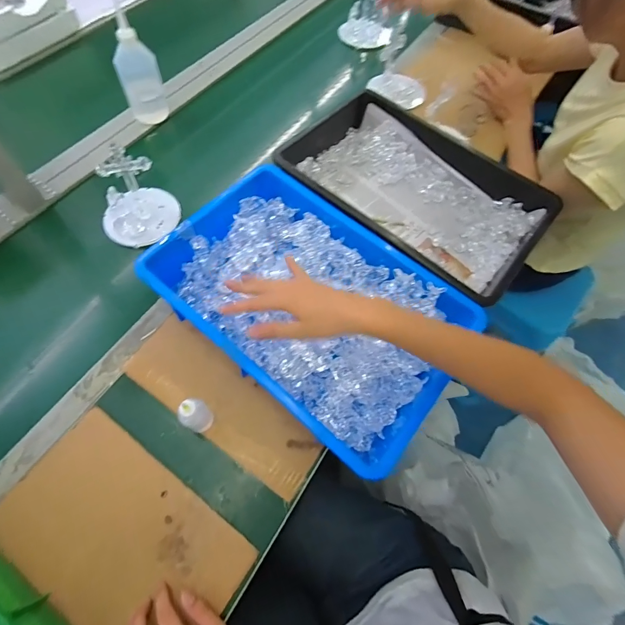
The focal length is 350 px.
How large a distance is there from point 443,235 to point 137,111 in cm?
65.1

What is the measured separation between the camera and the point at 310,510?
56.3 cm

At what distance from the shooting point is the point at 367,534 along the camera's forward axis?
0.54m

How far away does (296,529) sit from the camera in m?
0.56

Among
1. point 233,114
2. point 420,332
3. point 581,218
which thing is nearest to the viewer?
point 420,332

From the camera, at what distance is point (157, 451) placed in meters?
0.46

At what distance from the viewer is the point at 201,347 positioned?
52.1cm

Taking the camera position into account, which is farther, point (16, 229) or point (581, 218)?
point (581, 218)

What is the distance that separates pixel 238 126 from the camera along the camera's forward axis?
0.89 metres

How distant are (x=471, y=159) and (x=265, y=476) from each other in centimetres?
62.2

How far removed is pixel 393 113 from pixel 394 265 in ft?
1.10

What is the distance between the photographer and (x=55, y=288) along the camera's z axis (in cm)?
79.8

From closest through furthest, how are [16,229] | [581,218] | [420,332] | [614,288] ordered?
[420,332], [16,229], [581,218], [614,288]

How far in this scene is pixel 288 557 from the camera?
543 mm

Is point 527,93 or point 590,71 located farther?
point 527,93

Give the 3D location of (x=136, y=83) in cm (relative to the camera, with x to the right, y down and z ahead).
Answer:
(-34.0, -44.2, 65.7)

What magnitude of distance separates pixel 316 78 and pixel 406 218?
60.1cm

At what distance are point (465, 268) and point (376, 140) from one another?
303 mm

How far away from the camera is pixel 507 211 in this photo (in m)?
0.64

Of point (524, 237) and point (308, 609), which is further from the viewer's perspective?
point (524, 237)

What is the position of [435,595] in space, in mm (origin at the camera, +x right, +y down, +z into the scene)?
(155, 361, 463)

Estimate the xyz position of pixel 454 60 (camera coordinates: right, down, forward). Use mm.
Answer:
(326, -584, 832)

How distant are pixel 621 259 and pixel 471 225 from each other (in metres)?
0.89
